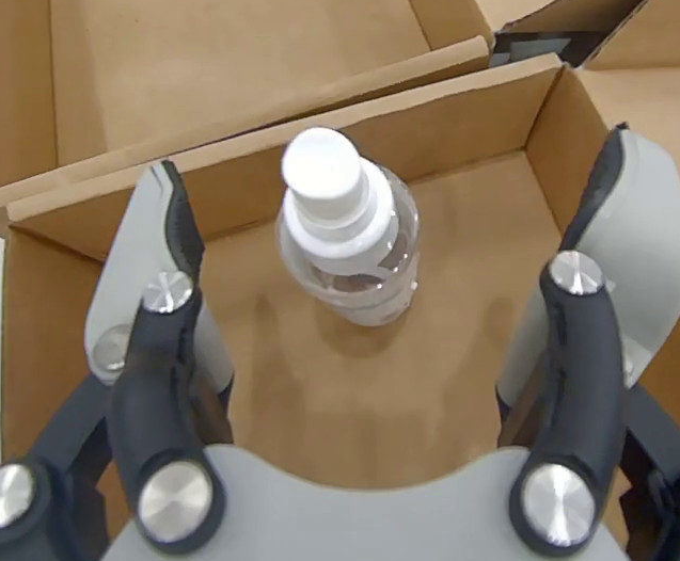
Seen from the camera, the point at x=178, y=161 lies at a depth of 187 millimeters.
The point at x=418, y=329 appears at a camera distance of 230 millimeters.
Of the point at x=279, y=300 and the point at x=645, y=91, the one with the larger depth is the point at x=279, y=300.
The segment joining the point at x=645, y=91 and the point at x=294, y=358 has a length of 181 millimeters.
The photo places the point at x=581, y=132 at a depth of 181 millimeters.
Of the point at x=520, y=5 and the point at x=294, y=358, nearest the camera position is the point at x=520, y=5.
The estimated distance from the point at x=279, y=300 to the point at x=581, y=132 is 147 millimeters.
